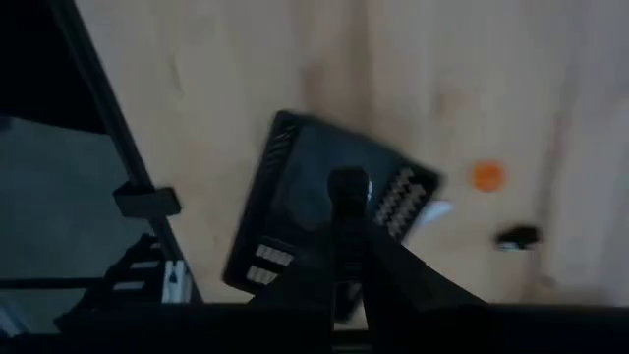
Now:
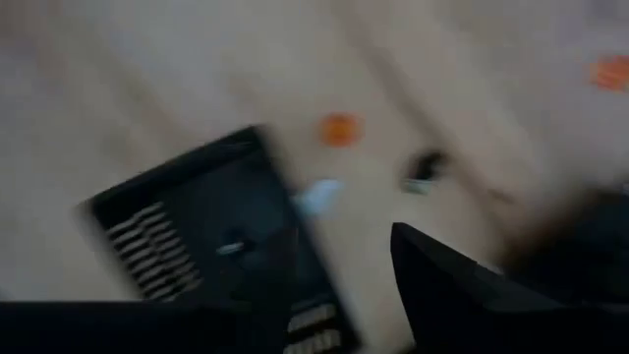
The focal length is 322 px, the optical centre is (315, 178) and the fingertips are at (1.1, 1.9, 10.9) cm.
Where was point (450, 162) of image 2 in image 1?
[537, 242]
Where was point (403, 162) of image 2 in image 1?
[507, 224]
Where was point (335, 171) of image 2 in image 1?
[458, 201]
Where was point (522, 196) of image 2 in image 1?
[561, 287]
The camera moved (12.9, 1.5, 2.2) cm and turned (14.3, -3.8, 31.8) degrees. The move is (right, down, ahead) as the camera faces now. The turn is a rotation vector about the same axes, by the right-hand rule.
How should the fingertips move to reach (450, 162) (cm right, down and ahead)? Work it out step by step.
Match in image 1: (537, 242)
Lens distortion: small
Corrected for the turn = (537, 242) rotated by (-14.3, 3.8, -31.8) degrees = (600, 183)
Parallax in x = 600 − 450 = 150 px
Pixels from centre = 600 − 315 = 285 px
Depth = (focal length × move right − pixels from centre × move ahead) / parallax = (322 × 12.9 − 285 × 2.2) / 150 = (4153.8 − 627) / 150 = 3526.8 / 150 = 23.5 cm
Right of the camera ≈ 10.0 cm
Down from the camera ≈ -1.2 cm
Offset = (right, down, depth) − fingertips = (10.0, -1.2, 23.5) − (1.1, 1.9, 10.9) = (8.9, -3.1, 12.6) cm
Between the fingers? no
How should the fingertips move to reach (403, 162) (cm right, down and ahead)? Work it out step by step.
Match in image 1: (507, 224)
Lens distortion: small
Corrected for the turn = (507, 224) rotated by (-14.3, 3.8, -31.8) degrees = (559, 184)
Parallax in x = 559 − 403 = 156 px
Pixels from centre = 559 − 315 = 244 px
Depth = (focal length × move right − pixels from centre × move ahead) / parallax = (322 × 12.9 − 244 × 2.2) / 156 = (4153.8 − 536.8) / 156 = 3617 / 156 = 23.2 cm
Right of the camera = (x − centre x) × depth / focal length = (403 − 315) × 23.2 / 322 = 6.3 cm
Down from the camera = (y − centre y) × depth / focal length = (162 − 178) × 23.2 / 322 = -1.2 cm
Offset = (right, down, depth) − fingertips = (6.3, -1.2, 23.2) − (1.1, 1.9, 10.9) = (5.2, -3.1, 12.3) cm
Between the fingers? no
